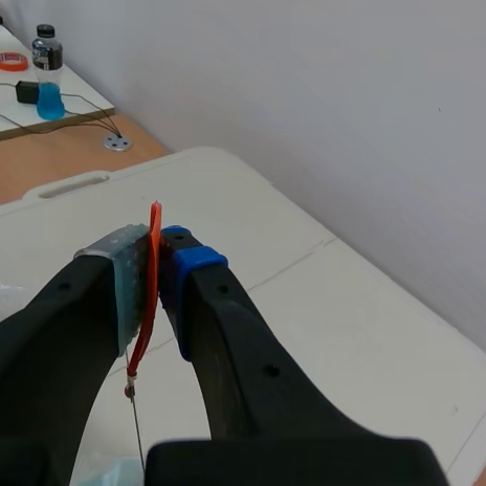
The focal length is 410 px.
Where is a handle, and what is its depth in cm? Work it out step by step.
Pixel: (58, 188)
Edge pixels: (24, 198), (109, 172)
Size in pixels = sqrt((109 - 24)**2 + (198 - 172)**2) = 89 px
True size ~ 12.7 cm
Depth = focal length * true size / size in pixels = 410 * 12.7 / 89 = 58.5 cm
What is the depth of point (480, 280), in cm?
59.4
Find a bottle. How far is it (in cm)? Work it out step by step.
Pixel: (46, 48)
Edge pixels: (46, 24), (49, 119)
Size in pixels = sqrt((49 - 46)**2 + (119 - 24)**2) = 95 px
True size ~ 22.3 cm
Depth = focal length * true size / size in pixels = 410 * 22.3 / 95 = 96.2 cm
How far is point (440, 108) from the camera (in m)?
0.551
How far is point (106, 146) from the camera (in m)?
1.019
